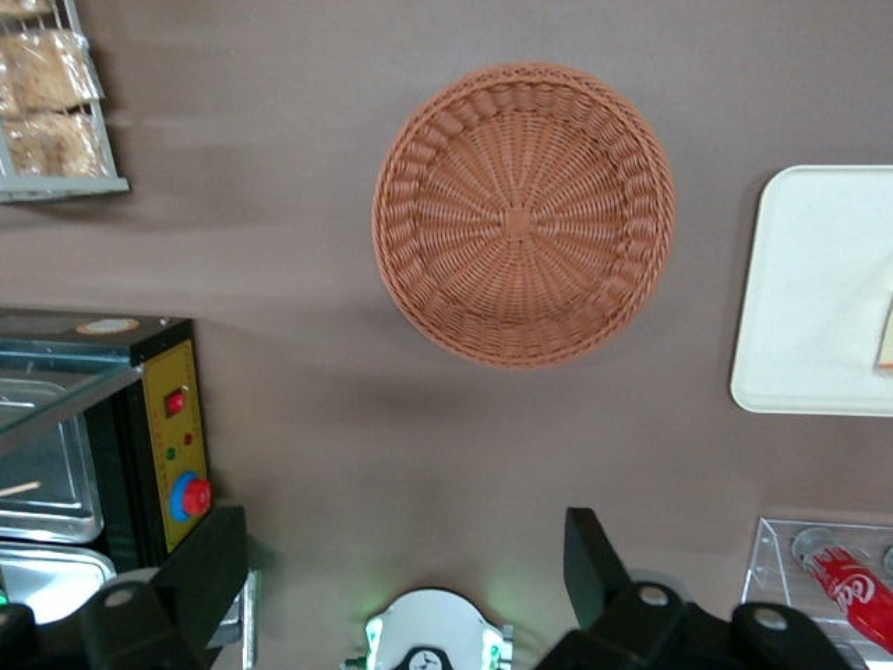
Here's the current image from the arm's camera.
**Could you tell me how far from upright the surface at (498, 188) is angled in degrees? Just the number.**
90

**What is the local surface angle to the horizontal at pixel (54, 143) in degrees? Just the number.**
15

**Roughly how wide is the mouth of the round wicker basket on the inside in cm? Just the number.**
27.6

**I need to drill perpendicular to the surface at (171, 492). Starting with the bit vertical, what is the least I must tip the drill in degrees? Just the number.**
88

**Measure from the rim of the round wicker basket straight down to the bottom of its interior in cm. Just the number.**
4.9

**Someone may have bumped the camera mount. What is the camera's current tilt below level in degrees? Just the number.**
73

